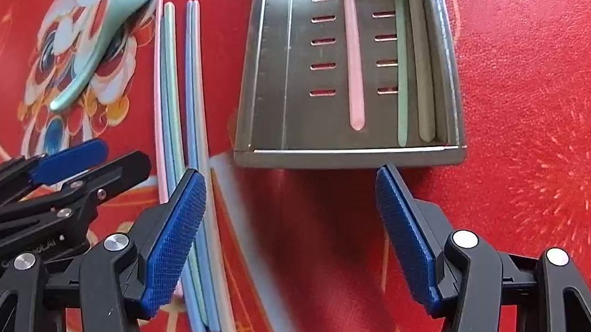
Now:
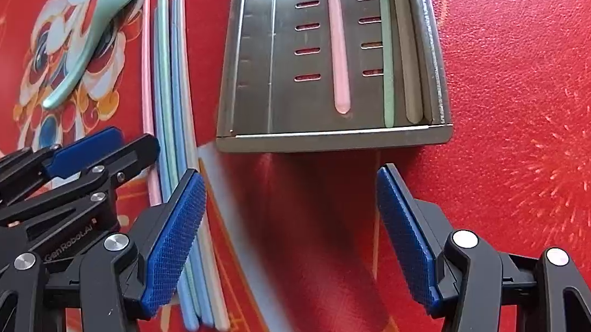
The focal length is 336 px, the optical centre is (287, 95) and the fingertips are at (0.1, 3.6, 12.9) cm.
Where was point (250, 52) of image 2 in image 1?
[266, 64]
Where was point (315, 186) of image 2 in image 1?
[327, 202]
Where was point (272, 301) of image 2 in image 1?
[281, 311]
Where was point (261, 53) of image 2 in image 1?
[276, 66]
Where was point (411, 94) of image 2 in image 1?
[424, 113]
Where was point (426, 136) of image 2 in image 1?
[440, 157]
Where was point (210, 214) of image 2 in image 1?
[221, 223]
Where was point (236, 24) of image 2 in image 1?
[255, 38]
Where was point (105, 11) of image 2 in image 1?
[115, 15]
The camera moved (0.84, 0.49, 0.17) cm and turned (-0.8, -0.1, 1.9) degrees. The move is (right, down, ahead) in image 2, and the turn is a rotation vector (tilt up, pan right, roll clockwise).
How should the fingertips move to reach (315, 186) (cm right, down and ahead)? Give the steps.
In image 1: (327, 202)
Lens distortion: small
With the camera's turn undone = (327, 202) rotated by (0.8, 0.1, -1.9) degrees = (331, 195)
Shift in x = 331 - 315 = 16 px
Pixels from centre = 331 - 287 = 44 px
Depth = (focal length * move right - pixels from centre * move ahead) / shift = (336 * 0.84 - 44 * 0.17) / 16 = (282.24 - 7.48) / 16 = 274.76 / 16 = 17.2 cm
Right of the camera ~ 1.5 cm
Down from the camera ~ 4.8 cm
Offset = (right, down, depth) - fingertips = (1.5, 4.8, 17.2) - (0.1, 3.6, 12.9) = (1.4, 1.2, 4.3) cm
Would the fingertips close on that exact spot? no
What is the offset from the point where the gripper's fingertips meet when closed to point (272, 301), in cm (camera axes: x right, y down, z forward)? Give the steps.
In image 1: (281, 311)
Lens distortion: too large to triangulate
Estimated depth ~ 15.0 cm
Right of the camera ~ -0.8 cm
Down from the camera ~ 10.7 cm
Offset = (right, down, depth) - fingertips = (-0.8, 10.7, 15.0) - (0.1, 3.6, 12.9) = (-0.9, 7.1, 2.1) cm
Would the fingertips close on that exact spot? no
